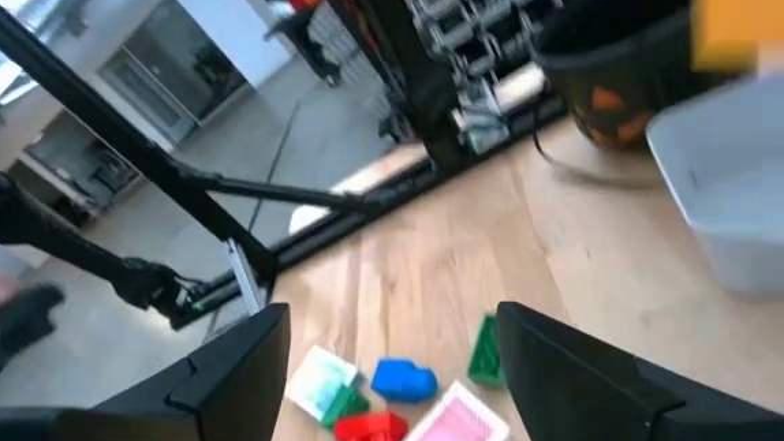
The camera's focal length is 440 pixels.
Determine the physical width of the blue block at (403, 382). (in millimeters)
approx. 40mm

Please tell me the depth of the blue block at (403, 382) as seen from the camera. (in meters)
approx. 0.408m

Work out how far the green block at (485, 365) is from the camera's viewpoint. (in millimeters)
approx. 376mm

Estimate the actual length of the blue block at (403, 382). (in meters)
approx. 0.063m

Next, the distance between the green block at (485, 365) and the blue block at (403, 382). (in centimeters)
approx. 7.7cm

